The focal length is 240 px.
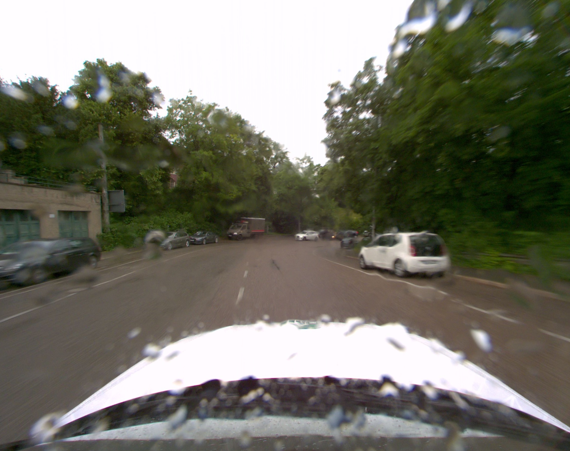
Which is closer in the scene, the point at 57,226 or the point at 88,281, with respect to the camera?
the point at 88,281

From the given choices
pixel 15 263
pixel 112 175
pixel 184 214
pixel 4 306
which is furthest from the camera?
pixel 184 214

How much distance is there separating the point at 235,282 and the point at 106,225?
1630cm

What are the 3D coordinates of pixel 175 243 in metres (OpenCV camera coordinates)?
(-8.95, 1.45, 20.30)

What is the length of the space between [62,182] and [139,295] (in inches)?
727

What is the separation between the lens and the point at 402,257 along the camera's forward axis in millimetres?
7334

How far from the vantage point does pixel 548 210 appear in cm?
1007

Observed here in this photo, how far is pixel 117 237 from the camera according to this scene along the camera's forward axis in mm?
19350

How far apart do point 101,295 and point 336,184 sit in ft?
62.5

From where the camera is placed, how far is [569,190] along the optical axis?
24.6 ft

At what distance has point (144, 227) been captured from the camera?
2233 cm

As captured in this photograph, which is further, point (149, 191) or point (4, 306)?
point (149, 191)

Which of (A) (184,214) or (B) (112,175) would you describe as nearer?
(B) (112,175)

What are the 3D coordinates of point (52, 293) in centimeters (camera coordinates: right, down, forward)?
(-638, 185, 698)

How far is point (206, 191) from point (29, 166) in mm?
15229

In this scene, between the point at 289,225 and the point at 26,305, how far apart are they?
146 ft

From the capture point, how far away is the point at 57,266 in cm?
916

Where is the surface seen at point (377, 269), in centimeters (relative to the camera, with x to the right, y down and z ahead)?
(365, 170, 931)

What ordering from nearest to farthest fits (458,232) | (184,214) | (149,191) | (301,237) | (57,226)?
(458,232) → (57,226) → (149,191) → (184,214) → (301,237)

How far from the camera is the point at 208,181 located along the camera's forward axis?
3156 centimetres

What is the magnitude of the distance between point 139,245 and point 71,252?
42.0 ft

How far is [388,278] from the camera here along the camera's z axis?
23.9ft

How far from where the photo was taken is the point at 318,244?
31.3 metres
